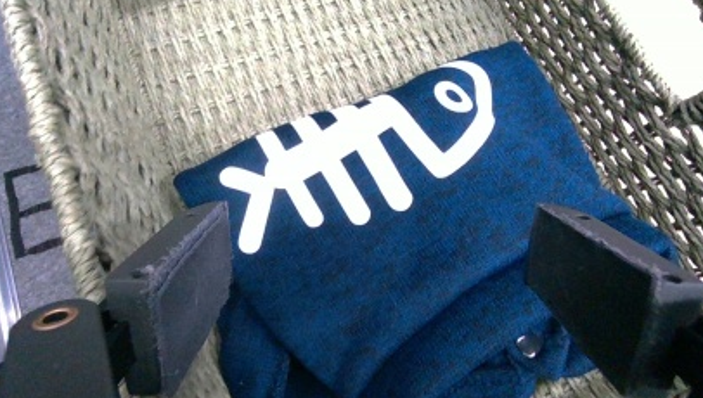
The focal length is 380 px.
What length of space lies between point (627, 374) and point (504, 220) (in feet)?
0.362

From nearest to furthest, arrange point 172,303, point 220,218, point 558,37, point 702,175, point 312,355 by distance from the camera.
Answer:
point 172,303
point 220,218
point 312,355
point 702,175
point 558,37

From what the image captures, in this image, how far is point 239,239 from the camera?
0.578 feet

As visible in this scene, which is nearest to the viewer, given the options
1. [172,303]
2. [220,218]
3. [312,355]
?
[172,303]

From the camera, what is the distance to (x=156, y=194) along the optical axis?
175 mm

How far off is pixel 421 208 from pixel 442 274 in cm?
3.2

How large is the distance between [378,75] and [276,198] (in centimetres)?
12.0

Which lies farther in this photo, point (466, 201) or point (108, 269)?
point (466, 201)

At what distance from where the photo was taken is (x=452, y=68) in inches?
7.85

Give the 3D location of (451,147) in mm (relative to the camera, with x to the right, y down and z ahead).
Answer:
(49, -25, 185)

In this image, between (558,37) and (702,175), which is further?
(558,37)

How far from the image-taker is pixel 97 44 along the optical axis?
175mm

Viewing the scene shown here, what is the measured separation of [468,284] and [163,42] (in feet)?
0.763

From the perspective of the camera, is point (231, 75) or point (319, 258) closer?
point (319, 258)

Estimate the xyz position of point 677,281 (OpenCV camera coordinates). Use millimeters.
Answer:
(55, 14, 64)

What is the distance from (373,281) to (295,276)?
3.6cm

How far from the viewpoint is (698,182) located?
0.632ft

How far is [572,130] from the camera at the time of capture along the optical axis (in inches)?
7.86

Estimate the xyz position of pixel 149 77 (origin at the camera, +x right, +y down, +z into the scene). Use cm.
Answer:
(-12.6, -7.6, 23.1)

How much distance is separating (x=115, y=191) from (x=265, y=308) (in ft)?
0.259

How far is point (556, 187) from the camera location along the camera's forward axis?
7.25 inches

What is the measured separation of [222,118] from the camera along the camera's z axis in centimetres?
22.9

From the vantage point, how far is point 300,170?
185 mm
